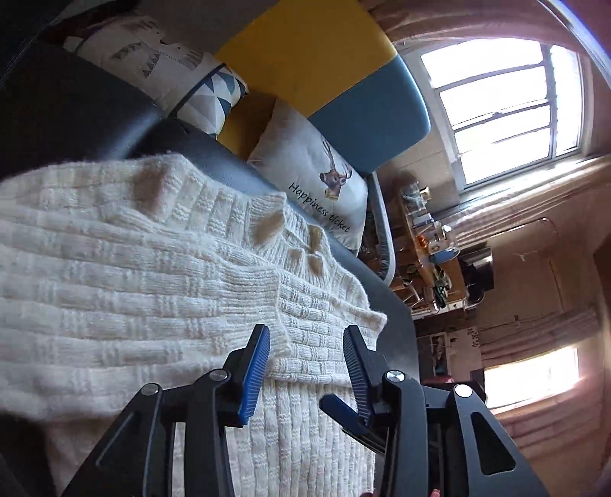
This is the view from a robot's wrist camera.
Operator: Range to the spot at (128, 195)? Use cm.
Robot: 14.2 centimeters
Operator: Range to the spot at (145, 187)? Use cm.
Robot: 15.4 centimeters
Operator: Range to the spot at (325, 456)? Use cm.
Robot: 23.5 centimeters
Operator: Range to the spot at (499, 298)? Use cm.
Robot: 224.7 centimeters
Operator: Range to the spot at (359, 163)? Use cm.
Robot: 88.2 centimeters
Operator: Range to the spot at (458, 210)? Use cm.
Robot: 142.1 centimeters
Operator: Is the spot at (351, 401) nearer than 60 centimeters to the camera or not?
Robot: yes
